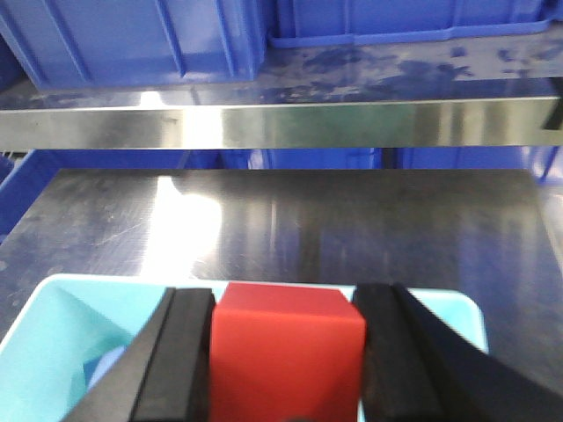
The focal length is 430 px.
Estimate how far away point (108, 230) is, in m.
0.518
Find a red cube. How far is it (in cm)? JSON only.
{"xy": [286, 356], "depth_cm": 9.5}
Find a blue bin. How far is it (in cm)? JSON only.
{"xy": [84, 43], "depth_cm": 53.7}
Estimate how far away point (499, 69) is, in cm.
47.9
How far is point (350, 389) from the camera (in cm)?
9.8
